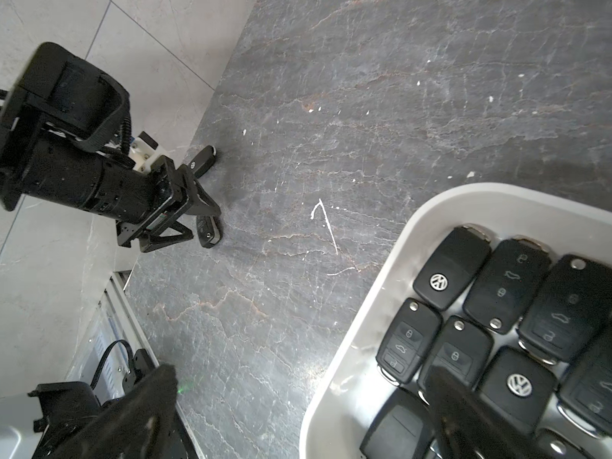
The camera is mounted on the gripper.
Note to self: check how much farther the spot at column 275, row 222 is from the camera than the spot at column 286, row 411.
Looks like 6.8 cm.
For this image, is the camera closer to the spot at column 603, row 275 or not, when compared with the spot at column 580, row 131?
Yes
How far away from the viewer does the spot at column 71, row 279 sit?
Roughly 52.5 cm from the viewpoint.
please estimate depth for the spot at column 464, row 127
24.4 cm, roughly.
